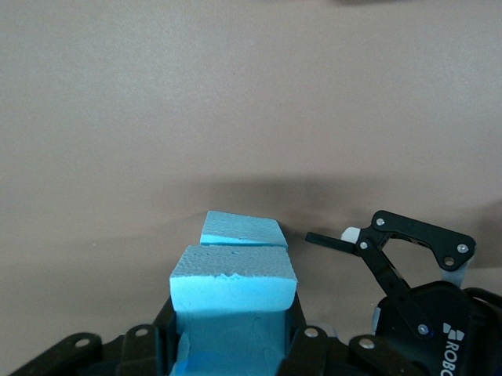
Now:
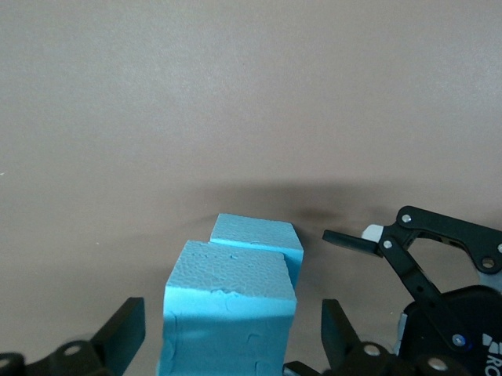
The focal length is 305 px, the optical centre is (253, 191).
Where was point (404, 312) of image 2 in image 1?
[378, 306]
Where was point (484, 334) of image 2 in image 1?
[444, 323]
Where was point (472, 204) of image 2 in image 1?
[444, 205]
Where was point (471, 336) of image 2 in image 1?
[434, 325]
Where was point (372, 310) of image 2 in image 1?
[352, 302]
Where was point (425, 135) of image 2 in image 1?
[402, 141]
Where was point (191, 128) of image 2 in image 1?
[184, 134]
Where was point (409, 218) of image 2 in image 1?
[382, 222]
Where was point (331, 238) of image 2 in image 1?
[313, 239]
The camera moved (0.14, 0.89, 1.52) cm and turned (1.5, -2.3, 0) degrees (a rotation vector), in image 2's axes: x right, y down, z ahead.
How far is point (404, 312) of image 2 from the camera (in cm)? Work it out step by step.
Match in image 1: (378, 306)
Lens distortion: small
With the camera's turn undone = (378, 306) rotated by (-1.5, 2.3, 0) degrees = (394, 317)
Shift in x = 394 − 404 = -10 px
Pixels from centre = 394 − 253 = 141 px
Depth = (focal length × move right − pixels from centre × move ahead) ÷ shift = (305 × 0.14 − 141 × 1.52) ÷ (-10) = (42.7 − 214.32) ÷ (-10) = -171.62 ÷ (-10) = 17.2 cm
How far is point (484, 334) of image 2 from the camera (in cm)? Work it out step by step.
Match in image 1: (444, 323)
Lens distortion: small
With the camera's turn undone = (444, 323) rotated by (-1.5, 2.3, 0) degrees = (464, 336)
Shift in x = 464 − 484 = -20 px
Pixels from centre = 464 − 253 = 211 px
Depth = (focal length × move right − pixels from centre × move ahead) ÷ shift = (305 × 0.14 − 211 × 1.52) ÷ (-20) = (42.7 − 320.72) ÷ (-20) = -278.02 ÷ (-20) = 13.9 cm
